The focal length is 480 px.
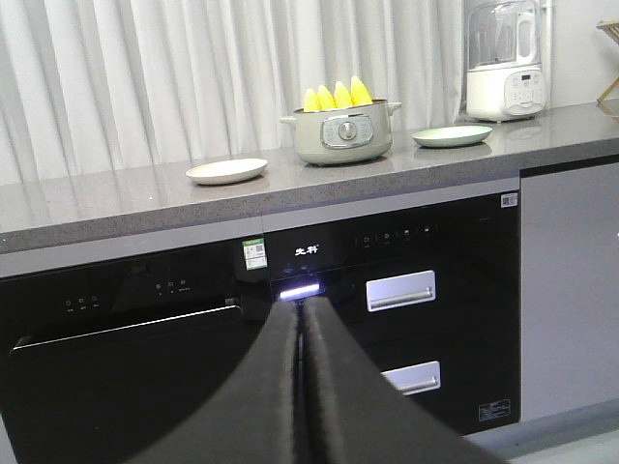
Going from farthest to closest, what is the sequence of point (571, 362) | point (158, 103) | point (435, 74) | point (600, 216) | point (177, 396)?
1. point (435, 74)
2. point (158, 103)
3. point (571, 362)
4. point (600, 216)
5. point (177, 396)

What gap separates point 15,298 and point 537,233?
44.72 inches

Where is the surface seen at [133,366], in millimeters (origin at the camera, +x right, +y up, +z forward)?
(-352, -331, 1028)

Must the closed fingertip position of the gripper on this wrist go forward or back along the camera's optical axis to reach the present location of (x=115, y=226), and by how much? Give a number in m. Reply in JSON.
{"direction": "forward", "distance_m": 0.829}

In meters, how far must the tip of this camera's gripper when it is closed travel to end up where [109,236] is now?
0.914

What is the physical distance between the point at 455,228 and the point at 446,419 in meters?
0.508

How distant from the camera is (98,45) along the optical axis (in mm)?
1461

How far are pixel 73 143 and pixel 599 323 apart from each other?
5.174 ft

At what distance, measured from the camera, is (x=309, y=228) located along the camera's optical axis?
1.030 m

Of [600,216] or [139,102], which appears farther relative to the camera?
[139,102]

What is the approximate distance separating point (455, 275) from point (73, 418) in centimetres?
89.8

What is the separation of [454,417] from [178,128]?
3.797 feet

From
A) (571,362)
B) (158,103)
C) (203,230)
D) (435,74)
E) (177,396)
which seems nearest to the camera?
(203,230)

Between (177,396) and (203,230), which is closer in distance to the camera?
(203,230)

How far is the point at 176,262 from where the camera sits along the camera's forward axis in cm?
99.7

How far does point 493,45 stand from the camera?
1571mm

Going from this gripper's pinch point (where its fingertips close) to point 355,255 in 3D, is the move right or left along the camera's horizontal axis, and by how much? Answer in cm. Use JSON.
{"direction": "right", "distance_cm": 12.5}

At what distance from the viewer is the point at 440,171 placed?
1032 millimetres

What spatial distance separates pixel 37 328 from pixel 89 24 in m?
0.932

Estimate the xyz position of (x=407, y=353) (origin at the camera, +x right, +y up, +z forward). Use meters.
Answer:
(0.260, -0.340, 1.155)

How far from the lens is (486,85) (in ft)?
4.973

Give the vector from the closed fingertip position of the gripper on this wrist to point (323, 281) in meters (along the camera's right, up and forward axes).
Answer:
(0.054, -0.126, 0.948)

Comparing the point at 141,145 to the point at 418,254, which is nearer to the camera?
the point at 418,254

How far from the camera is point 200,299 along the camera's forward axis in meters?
1.026

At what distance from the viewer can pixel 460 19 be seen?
5.232ft

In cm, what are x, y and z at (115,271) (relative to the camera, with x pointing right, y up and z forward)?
(-37.3, -12.1, 97.7)

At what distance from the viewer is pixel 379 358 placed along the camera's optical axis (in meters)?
1.146
